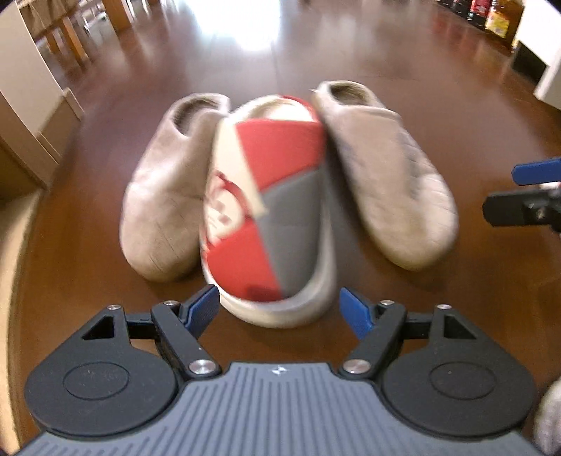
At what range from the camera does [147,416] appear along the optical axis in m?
0.039

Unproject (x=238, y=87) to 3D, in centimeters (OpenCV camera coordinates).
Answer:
(-6.7, -22.3, 35.4)

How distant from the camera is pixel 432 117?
31.1 centimetres

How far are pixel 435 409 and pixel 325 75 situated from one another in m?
0.430

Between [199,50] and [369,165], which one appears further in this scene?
[199,50]

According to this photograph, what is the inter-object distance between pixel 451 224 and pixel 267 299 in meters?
0.172

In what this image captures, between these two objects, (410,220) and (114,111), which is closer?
(410,220)

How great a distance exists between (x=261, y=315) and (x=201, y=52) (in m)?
0.545

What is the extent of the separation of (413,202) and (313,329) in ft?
0.456

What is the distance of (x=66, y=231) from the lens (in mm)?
266

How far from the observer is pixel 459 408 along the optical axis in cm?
3.8

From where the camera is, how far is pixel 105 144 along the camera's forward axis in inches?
13.14

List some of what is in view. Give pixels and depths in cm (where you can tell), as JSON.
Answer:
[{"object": "floor", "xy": [105, 274], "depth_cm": 23.5}, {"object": "red-and-grey slipper", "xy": [270, 210]}]

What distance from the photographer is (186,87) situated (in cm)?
37.4

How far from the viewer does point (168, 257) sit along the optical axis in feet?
0.676

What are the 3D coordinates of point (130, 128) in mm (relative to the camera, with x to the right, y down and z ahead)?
(-243, -166, 341)

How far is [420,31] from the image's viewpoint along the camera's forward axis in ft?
1.628
